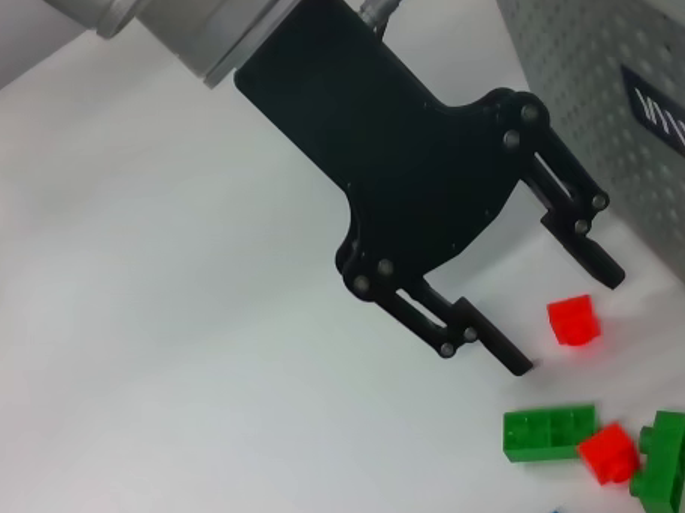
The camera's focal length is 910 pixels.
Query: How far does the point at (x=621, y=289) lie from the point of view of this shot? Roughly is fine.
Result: 14 in
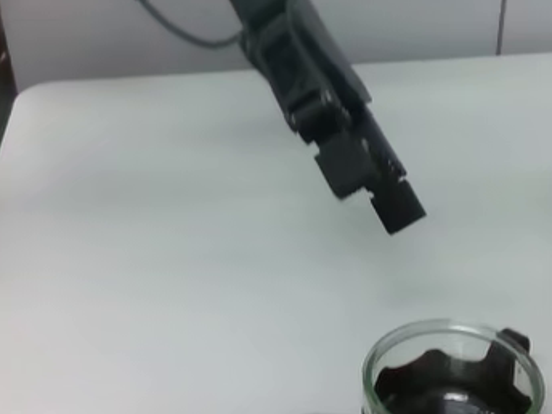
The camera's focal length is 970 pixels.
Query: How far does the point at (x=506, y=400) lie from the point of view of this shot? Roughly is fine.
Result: 17 in
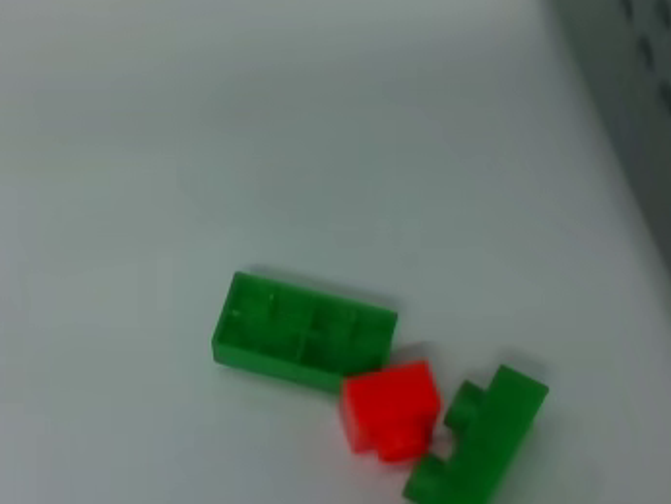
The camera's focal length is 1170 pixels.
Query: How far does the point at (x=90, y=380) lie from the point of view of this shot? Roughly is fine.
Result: 9 in
